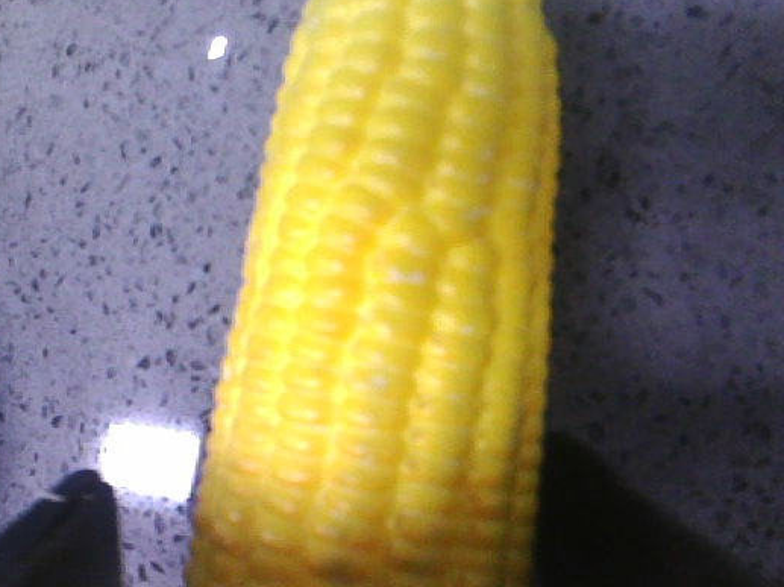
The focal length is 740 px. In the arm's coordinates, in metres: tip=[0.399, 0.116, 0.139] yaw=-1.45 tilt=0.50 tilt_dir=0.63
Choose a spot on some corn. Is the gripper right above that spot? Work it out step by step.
Corn: pixel (364, 507)
Spot straight below the gripper: (337, 519)
Gap right in the picture ~ 0.010 m
Gap up in the picture ~ 0.007 m
Picture right, in the arm's axes = (cos(yaw), sin(yaw)) = (cos(-1.45), sin(-1.45)) = (0.121, -0.993)
Picture up, in the arm's axes = (-sin(yaw), cos(yaw)) = (0.993, 0.121)
Move = gap right * picture right + gap up * picture up = 0.010 * (0.121, -0.993) + 0.007 * (0.993, 0.121) = (0.008, -0.009) m
Target = tip + move = (0.399, 0.116) + (0.008, -0.009) = (0.407, 0.107) m
Distance to move = sqrt(0.008**2 + (-0.009)**2) = 0.012 m
Lined up (within 0.02 m)? 0.012 < 0.02, so yes
